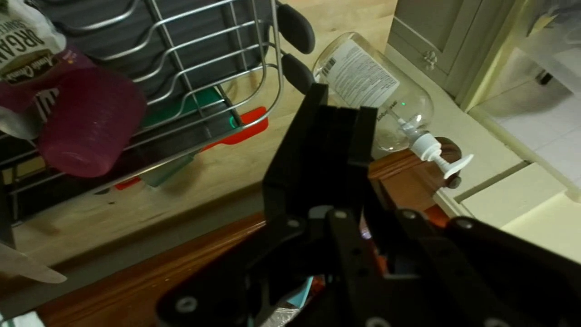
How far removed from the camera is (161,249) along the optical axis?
2.317 feet

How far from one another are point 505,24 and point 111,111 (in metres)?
0.87

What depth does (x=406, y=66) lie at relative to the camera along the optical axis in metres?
1.16

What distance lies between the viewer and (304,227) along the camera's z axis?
0.12 m

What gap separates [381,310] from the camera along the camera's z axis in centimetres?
7.2

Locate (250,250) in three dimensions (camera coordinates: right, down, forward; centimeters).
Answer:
(-1.3, 2.7, 10.4)

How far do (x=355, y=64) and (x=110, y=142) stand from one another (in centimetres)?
33.8

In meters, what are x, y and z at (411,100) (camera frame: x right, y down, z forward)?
(0.172, -0.093, 0.481)

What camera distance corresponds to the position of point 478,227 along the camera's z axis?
117 millimetres

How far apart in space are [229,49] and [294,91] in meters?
0.19

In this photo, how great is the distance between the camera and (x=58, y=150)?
27.7cm

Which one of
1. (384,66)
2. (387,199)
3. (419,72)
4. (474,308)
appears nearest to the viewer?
(474,308)

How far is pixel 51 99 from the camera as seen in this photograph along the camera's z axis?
31.1 cm

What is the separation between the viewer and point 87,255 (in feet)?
2.08

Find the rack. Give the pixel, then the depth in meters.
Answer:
[175, 49], 0.355 meters

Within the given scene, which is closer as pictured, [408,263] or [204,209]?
[408,263]

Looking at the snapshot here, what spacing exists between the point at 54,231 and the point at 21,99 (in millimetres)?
354

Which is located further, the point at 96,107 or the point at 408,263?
the point at 96,107
